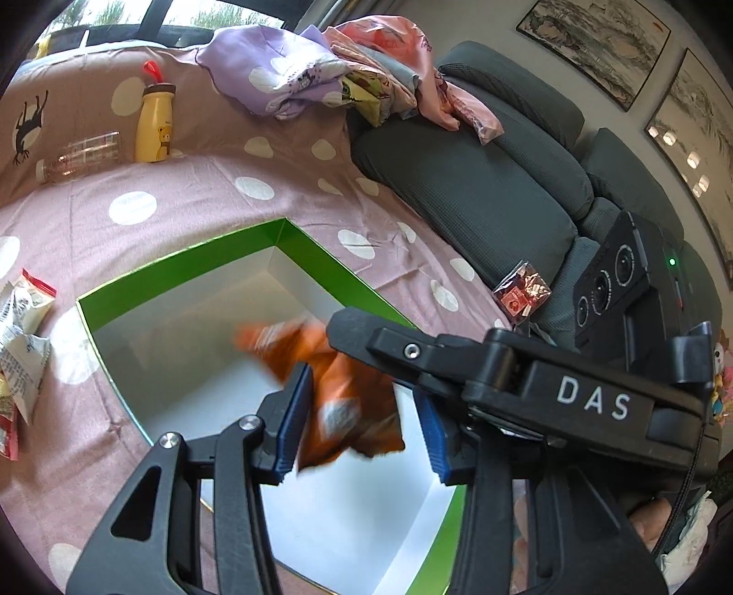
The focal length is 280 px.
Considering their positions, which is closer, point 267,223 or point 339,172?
point 267,223

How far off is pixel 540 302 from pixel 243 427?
65.0cm

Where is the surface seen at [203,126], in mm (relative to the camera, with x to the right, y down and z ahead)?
(-294, -311, 367)

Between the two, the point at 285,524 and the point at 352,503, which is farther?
the point at 352,503

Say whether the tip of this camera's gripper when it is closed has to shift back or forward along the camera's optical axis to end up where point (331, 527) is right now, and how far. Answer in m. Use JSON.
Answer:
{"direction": "forward", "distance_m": 0.019}

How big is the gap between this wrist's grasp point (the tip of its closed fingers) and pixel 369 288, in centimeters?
11.5

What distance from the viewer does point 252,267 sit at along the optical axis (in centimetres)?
25.9

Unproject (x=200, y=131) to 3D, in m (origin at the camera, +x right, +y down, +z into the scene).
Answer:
(-0.299, -0.302, 0.371)

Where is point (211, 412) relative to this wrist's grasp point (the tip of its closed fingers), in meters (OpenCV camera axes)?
(-0.112, 0.046, 0.038)

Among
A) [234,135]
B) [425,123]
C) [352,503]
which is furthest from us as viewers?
[425,123]

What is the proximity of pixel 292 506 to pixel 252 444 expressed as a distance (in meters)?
0.128

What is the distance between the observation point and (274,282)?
0.283 m

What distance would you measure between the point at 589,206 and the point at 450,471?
965 millimetres

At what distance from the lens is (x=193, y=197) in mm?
300

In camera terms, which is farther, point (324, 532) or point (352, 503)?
point (352, 503)

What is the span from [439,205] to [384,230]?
0.221m

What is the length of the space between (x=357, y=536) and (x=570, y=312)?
74.0 centimetres

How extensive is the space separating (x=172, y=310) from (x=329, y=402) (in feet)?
0.545

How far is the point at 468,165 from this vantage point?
0.645 meters

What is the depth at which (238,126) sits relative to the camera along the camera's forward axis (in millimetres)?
427

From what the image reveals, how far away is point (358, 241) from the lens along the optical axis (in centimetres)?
44.9

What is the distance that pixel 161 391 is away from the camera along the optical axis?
0.155m

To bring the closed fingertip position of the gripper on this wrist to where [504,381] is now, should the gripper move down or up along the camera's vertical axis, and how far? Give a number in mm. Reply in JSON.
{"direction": "up", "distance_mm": 17}

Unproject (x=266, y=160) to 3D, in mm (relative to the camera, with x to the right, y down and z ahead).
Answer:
(-201, -277, 485)

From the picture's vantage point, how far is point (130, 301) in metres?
0.139

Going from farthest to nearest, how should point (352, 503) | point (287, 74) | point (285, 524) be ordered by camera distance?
point (287, 74), point (352, 503), point (285, 524)

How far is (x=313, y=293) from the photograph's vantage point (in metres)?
0.269
